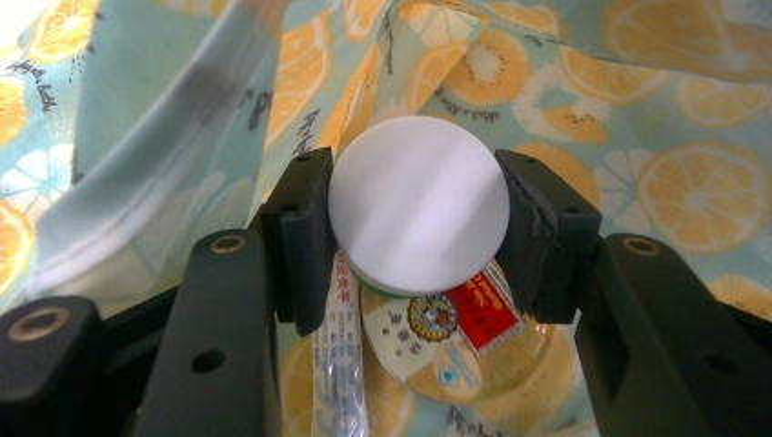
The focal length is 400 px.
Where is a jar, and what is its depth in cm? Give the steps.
Pixel: (417, 219)
Opposite edges: (339, 243), (498, 164)
Size in the image = √((498 − 339)² + (243 − 164)²) = 178 px
Physical size ≈ 3.8 cm
Depth = focal length × physical size ÷ size in the image = 400 × 3.8 ÷ 178 = 8.5 cm
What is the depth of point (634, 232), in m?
0.170
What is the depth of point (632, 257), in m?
0.069
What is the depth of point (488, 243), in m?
0.082
